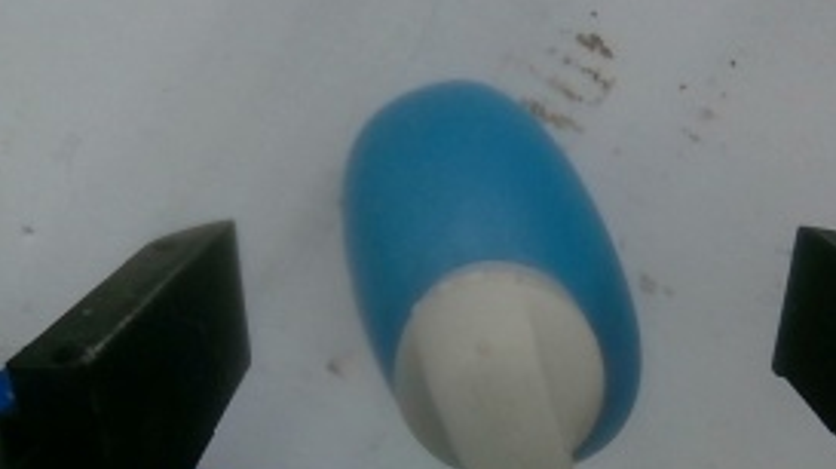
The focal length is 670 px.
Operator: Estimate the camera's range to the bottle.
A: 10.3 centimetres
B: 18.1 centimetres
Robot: A
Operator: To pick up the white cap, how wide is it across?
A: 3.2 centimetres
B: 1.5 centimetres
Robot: A
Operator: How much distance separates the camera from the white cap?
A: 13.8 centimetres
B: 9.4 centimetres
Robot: B
